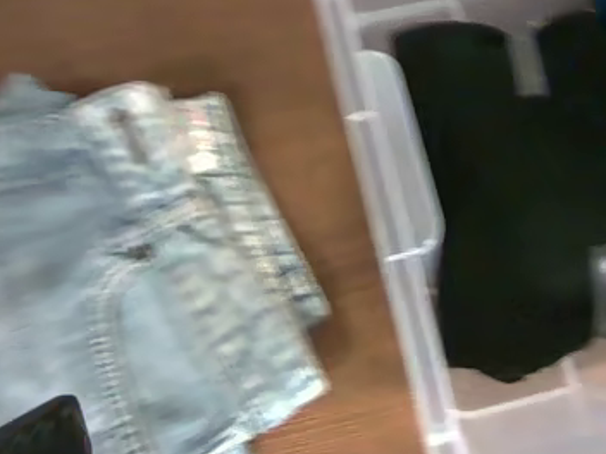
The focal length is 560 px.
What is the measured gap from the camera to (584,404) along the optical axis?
28.2 cm

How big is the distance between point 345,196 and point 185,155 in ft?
0.30

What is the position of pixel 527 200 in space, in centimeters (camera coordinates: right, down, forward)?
(10.1, -1.2, 24.3)

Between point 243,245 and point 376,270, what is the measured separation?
0.244ft

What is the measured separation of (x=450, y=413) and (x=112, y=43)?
31.2 cm

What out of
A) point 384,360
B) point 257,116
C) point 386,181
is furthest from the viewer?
point 257,116

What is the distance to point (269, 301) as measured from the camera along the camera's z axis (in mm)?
288

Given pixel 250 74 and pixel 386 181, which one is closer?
pixel 386 181

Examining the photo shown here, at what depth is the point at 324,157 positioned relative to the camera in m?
0.33

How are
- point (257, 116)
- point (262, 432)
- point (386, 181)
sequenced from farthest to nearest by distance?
point (257, 116)
point (262, 432)
point (386, 181)

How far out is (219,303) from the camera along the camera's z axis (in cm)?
28.7

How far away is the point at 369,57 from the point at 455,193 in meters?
0.07

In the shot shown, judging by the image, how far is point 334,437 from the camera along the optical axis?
0.964 ft

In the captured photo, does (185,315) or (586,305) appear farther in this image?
(185,315)

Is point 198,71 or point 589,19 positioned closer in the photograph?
point 589,19

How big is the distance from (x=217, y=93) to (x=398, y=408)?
0.21 metres

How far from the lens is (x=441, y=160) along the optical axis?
26.4 cm

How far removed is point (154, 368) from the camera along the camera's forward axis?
0.939 feet

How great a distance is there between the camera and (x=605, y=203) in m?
0.24

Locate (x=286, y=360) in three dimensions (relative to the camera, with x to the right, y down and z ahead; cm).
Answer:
(-0.7, 6.5, 27.5)

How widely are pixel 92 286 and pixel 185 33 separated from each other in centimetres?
17.0

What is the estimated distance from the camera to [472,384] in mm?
292

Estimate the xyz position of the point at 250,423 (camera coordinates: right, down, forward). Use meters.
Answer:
(-0.024, 0.094, 0.269)
